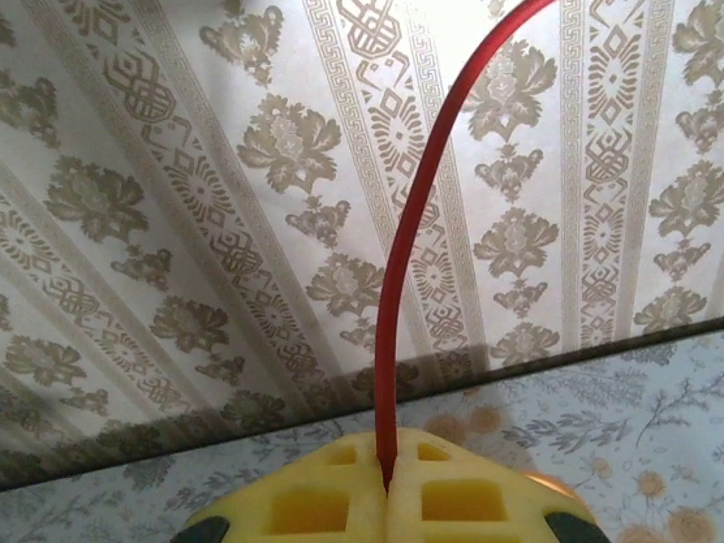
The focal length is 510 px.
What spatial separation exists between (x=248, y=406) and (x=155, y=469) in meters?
0.121

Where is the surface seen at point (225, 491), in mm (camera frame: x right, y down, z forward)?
(-132, 213, 497)

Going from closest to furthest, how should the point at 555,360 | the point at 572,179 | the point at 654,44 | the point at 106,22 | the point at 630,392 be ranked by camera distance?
the point at 106,22
the point at 654,44
the point at 572,179
the point at 630,392
the point at 555,360

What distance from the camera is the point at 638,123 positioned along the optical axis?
1.109 ft

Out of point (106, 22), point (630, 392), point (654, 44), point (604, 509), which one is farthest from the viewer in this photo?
point (630, 392)

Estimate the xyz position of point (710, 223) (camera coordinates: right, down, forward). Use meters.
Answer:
(0.287, -0.040, 0.405)

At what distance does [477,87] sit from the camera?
0.315m

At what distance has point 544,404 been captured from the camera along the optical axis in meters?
0.472

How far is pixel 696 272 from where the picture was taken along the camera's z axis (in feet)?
1.455

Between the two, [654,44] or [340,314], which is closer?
[654,44]

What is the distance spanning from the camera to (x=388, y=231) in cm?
38.7

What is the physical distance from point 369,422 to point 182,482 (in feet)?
0.648

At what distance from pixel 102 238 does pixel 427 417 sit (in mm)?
326

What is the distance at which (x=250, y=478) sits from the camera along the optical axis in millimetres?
500

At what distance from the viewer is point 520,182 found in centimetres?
36.5

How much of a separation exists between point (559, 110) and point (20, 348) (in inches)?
18.67

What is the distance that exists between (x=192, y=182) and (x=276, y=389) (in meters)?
0.244

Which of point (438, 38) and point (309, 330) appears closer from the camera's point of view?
point (438, 38)

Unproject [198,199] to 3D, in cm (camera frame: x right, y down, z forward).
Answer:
(-11.4, -5.0, 35.7)

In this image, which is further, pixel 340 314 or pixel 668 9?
pixel 340 314

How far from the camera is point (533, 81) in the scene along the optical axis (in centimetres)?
31.4

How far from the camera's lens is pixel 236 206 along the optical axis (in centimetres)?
36.3

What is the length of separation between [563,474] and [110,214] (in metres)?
0.411
